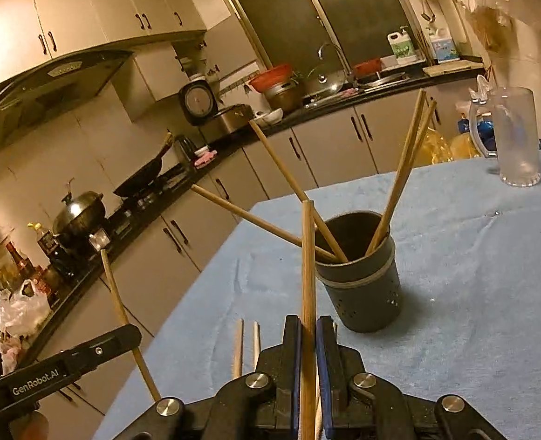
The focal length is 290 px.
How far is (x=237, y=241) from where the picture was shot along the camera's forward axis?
607 millimetres

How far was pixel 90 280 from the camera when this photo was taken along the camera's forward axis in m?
0.859

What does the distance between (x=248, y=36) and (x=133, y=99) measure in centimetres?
93.9

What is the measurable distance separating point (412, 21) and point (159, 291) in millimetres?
2105

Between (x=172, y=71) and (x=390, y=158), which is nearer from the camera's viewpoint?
(x=390, y=158)

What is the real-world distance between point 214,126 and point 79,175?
870mm

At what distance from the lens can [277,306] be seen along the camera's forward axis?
37.3cm

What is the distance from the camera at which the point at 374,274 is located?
23.0cm

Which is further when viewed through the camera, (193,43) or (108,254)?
(193,43)

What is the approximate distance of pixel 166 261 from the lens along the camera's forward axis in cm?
116.2

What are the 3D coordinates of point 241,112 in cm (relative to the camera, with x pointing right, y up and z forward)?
(-19.0, 66.9, 169.4)

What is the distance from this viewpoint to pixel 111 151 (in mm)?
1544

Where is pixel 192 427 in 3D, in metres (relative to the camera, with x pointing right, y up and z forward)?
(-0.022, -0.053, 0.058)

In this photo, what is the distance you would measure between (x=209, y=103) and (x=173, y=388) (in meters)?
1.872

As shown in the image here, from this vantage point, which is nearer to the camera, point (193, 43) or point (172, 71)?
point (172, 71)

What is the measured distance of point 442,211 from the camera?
37.1 centimetres

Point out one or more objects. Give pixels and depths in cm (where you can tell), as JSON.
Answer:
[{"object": "dark utensil cup", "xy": [363, 286], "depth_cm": 23.6}, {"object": "clear pitcher", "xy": [514, 137]}]

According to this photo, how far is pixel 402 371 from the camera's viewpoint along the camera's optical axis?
0.689 ft
